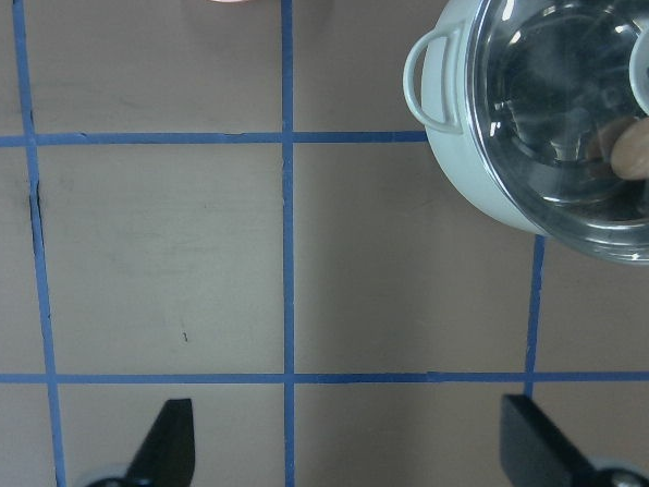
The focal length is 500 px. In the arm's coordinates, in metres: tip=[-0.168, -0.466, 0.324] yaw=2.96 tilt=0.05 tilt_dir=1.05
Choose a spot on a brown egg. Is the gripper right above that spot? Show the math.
Brown egg: at (631, 149)
Where the gripper would land: (322, 235)
Error right in the picture ~ 0.243 m
Error up in the picture ~ 0.080 m
Picture right, in the arm's axes = (cos(yaw), sin(yaw)) = (cos(2.96), sin(2.96)) = (-0.984, 0.181)
Picture up, in the arm's axes = (-sin(yaw), cos(yaw)) = (-0.181, -0.984)
Move = error right * picture right + error up * picture up = 0.243 * (-0.984, 0.181) + 0.080 * (-0.181, -0.984) = (-0.254, -0.035) m
New position = tip + move = (-0.168, -0.466) + (-0.254, -0.035) = (-0.422, -0.501) m
Distance to move = sqrt((-0.254)**2 + (-0.035)**2) = 0.256 m
Lined up (within 0.02 m)? 0.256 >= 0.02, so no
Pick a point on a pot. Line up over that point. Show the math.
Pot: at (536, 72)
Where the gripper would land: (322, 235)
Error right in the picture ~ 0.176 m
Error up in the picture ~ 0.143 m
Picture right, in the arm's axes = (cos(yaw), sin(yaw)) = (cos(2.96), sin(2.96)) = (-0.984, 0.181)
Picture up, in the arm's axes = (-sin(yaw), cos(yaw)) = (-0.181, -0.984)
Move = error right * picture right + error up * picture up = 0.176 * (-0.984, 0.181) + 0.143 * (-0.181, -0.984) = (-0.199, -0.109) m
New position = tip + move = (-0.168, -0.466) + (-0.199, -0.109) = (-0.367, -0.575) m
Distance to move = sqrt((-0.199)**2 + (-0.109)**2) = 0.227 m
Lined up to begin with (within 0.02 m)? 0.227 >= 0.02, so no
